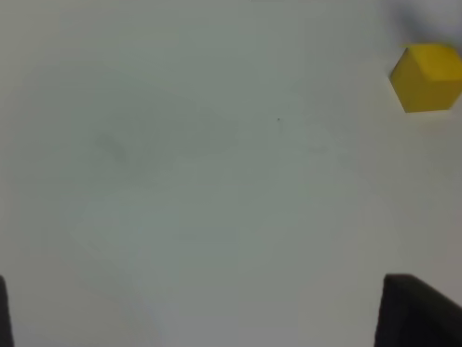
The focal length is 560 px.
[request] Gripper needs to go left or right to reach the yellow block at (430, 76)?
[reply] Right.
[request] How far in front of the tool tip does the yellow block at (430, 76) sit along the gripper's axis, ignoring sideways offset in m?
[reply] 0.32 m.
